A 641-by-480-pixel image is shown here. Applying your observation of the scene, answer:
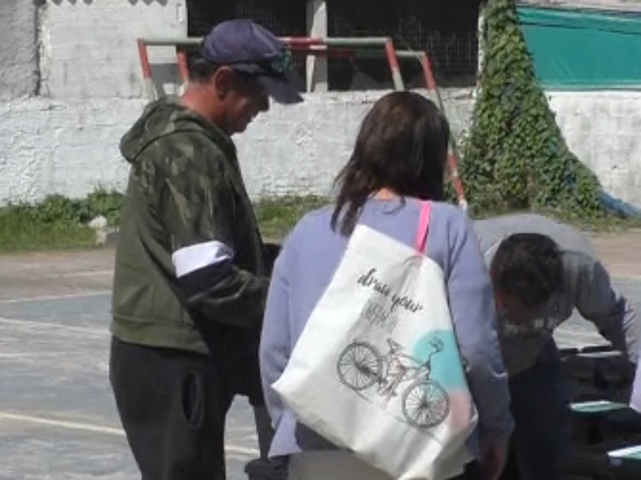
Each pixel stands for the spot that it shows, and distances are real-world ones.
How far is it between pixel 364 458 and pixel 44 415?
6489mm

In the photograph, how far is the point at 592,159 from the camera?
2591cm

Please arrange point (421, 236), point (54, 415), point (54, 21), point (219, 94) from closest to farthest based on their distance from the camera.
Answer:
point (421, 236)
point (219, 94)
point (54, 415)
point (54, 21)

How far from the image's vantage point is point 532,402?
18.7 feet

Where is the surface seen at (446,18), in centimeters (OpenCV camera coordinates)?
(172, -304, 2777)

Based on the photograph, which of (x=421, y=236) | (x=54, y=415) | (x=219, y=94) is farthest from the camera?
(x=54, y=415)

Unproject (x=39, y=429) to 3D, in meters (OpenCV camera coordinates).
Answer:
(-1.44, 0.97, 10.22)

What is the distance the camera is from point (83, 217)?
2407 centimetres

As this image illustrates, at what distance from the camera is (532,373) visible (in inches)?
223

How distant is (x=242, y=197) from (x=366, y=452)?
3.46 feet

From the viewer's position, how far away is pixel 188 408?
16.9 ft

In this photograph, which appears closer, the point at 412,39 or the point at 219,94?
the point at 219,94

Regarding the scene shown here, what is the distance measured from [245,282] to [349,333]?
0.68 metres

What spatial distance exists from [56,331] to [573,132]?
12.8 m

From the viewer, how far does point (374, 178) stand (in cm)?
462

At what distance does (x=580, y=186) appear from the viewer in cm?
2529

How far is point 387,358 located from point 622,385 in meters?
2.28

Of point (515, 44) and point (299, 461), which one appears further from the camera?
point (515, 44)

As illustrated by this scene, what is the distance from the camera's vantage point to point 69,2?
2498cm

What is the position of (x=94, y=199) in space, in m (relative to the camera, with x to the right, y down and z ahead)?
(-2.75, -0.49, 24.38)

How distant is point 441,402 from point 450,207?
0.45 meters

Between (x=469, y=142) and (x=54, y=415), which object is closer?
(x=54, y=415)

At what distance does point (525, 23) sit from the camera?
86.9 ft
